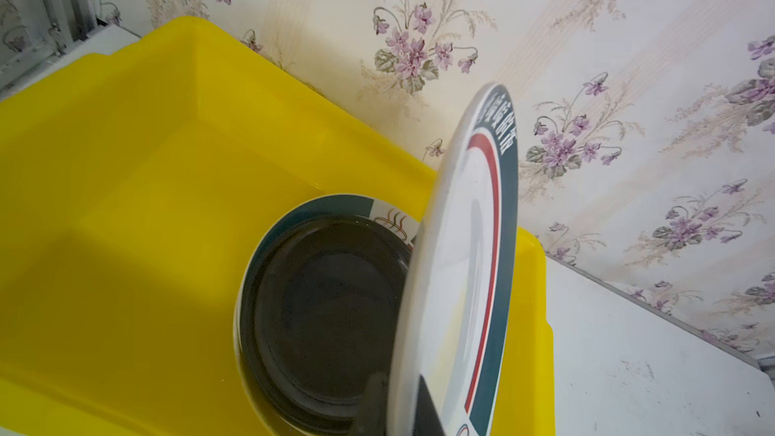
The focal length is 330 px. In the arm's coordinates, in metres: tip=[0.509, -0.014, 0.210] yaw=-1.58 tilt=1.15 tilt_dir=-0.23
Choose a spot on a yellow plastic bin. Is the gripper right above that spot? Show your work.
Yellow plastic bin: pixel (108, 193)
Going straight down, the gripper lands at: (287, 435)
Error right in the image ≈ -0.156 m
Error up in the image ≈ 0.147 m
Image right, in the arm's axes = (cos(yaw), sin(yaw)) = (cos(-1.58), sin(-1.58)) = (-0.009, -1.000)
Image up, in the arm's axes = (-sin(yaw), cos(yaw)) = (1.000, -0.009)
Move = error right · image right + error up · image up = -0.156 · (-0.009, -1.000) + 0.147 · (1.000, -0.009) = (0.148, 0.155) m
Target = tip + move = (0.509, -0.014) + (0.148, 0.155) = (0.657, 0.141) m
Distance to move = √(0.148² + 0.155²) = 0.214 m
Lined up (within 0.02 m)? 0.214 ≥ 0.02, so no
